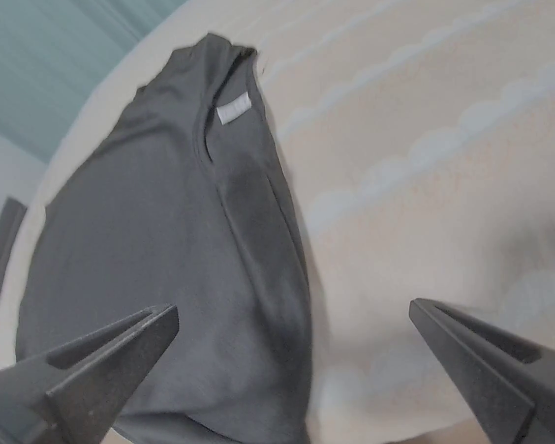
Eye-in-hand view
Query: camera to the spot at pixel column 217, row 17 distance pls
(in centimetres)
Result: 41 centimetres
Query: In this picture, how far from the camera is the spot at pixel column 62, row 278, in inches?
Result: 12 inches
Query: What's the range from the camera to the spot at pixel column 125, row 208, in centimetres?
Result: 25 centimetres
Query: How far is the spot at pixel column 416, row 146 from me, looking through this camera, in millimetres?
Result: 114 millimetres
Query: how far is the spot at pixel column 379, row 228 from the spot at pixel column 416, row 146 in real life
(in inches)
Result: 2 inches
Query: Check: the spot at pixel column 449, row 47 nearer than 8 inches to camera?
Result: Yes
